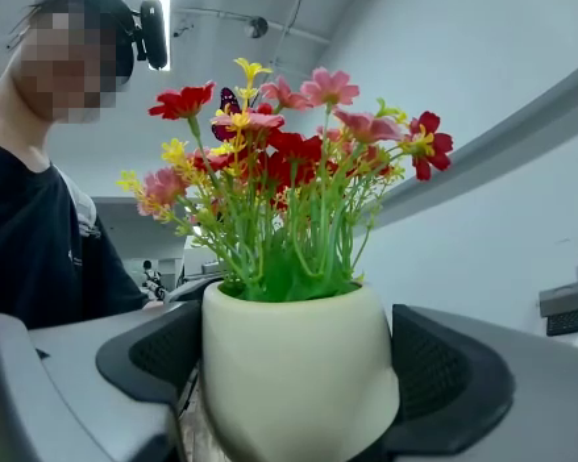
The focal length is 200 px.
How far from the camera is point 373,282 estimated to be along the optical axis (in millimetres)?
1450

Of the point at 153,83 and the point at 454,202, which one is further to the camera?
the point at 153,83

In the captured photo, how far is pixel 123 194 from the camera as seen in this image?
7.018 ft

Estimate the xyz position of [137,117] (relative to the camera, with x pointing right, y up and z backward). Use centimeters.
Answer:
(-218.9, 155.8, -218.0)

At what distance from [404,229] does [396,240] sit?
0.10 meters

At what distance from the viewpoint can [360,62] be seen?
107.0 cm

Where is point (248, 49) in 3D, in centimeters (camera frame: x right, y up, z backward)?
(-44.0, 185.3, -154.8)

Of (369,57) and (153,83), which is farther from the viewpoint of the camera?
(153,83)

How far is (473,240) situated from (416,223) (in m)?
0.34

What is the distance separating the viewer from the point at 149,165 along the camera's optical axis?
2.29 meters

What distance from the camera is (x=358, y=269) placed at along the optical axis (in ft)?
5.27

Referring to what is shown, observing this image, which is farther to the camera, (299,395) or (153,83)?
(153,83)

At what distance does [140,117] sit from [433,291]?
373.4 cm

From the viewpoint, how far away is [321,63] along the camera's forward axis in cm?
149.2

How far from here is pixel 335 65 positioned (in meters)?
1.32

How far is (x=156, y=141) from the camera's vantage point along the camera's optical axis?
2351mm

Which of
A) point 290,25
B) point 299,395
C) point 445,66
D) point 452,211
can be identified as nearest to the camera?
point 299,395

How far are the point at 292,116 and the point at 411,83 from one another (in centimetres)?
168.0

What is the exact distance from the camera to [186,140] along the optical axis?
2.51 m

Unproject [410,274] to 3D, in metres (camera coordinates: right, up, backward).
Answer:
(0.751, -0.285, -1.122)

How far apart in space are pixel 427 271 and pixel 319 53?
2.12 m

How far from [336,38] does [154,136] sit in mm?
2613

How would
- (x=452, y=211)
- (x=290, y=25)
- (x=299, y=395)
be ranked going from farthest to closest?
(x=290, y=25) > (x=452, y=211) > (x=299, y=395)
